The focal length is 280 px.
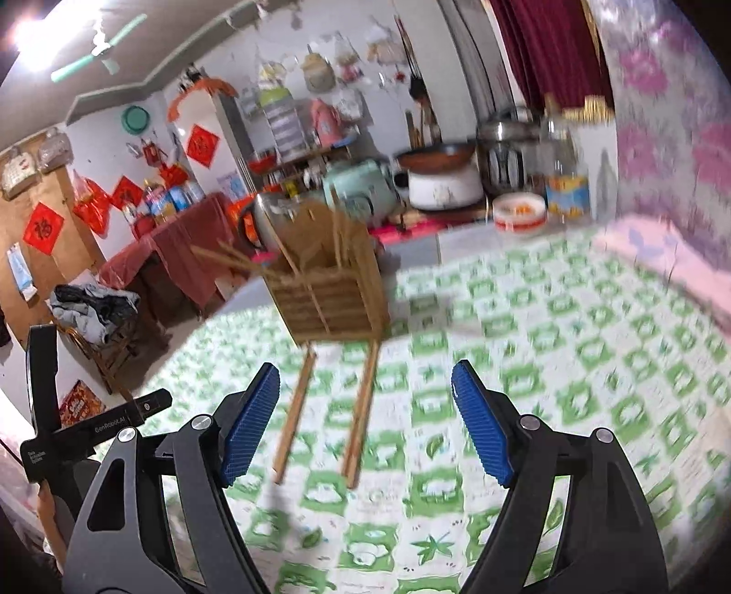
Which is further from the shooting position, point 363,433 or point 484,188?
point 484,188

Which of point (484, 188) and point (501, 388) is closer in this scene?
point (501, 388)

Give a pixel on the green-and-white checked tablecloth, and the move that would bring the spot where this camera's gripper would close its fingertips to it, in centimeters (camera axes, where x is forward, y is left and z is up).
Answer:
(548, 365), offset (11.0, -18.6, -3.9)

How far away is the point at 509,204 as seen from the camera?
0.534 meters

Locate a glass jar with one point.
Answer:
(564, 178)

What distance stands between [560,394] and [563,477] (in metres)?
0.088

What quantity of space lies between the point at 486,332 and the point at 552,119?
491mm

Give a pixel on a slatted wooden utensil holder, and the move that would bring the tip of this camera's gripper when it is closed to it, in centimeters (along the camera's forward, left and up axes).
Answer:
(329, 297), offset (23.1, 4.9, 3.0)

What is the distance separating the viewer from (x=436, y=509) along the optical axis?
0.530 feet

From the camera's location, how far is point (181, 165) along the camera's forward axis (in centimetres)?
219.5

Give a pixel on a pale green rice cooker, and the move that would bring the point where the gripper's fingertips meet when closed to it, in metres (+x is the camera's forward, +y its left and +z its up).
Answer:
[361,192], offset (0.637, 0.016, 0.321)

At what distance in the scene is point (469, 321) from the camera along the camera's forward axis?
348 millimetres

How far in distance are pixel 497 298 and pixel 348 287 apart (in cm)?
20.9

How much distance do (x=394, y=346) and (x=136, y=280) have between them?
7.098ft

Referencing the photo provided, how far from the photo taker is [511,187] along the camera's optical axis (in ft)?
2.128

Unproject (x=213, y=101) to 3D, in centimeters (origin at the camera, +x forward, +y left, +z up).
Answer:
(165.6, 124.9, 155.9)

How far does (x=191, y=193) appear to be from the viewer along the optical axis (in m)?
1.645

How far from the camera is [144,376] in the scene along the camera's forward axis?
1.437m

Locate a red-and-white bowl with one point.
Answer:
(521, 212)

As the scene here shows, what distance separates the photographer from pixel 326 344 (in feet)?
1.315

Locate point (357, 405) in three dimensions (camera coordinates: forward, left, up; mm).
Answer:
(285, 10, -121)

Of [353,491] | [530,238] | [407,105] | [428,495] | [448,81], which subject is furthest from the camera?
[407,105]
